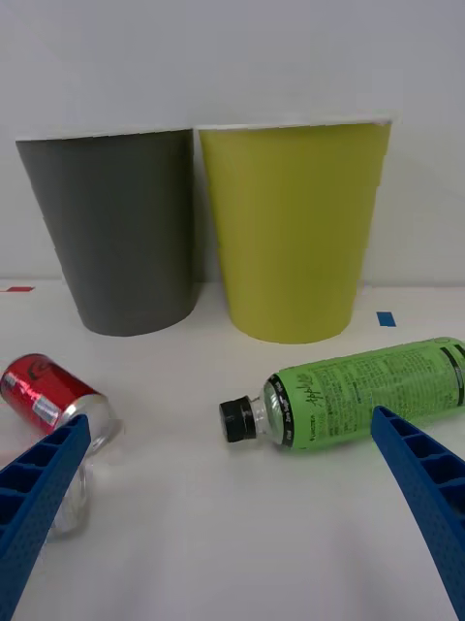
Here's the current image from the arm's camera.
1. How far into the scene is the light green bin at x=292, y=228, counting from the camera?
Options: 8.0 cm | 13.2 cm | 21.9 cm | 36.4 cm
36.4 cm
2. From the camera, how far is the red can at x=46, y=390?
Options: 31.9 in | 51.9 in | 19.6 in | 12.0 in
12.0 in
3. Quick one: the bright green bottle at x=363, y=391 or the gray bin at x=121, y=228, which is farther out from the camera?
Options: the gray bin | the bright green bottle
the gray bin
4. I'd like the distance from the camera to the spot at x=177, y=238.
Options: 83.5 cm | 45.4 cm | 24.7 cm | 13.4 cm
45.4 cm
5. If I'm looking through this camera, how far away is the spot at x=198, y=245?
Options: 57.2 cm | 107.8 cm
57.2 cm
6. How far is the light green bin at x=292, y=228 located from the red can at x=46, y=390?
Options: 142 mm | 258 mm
258 mm
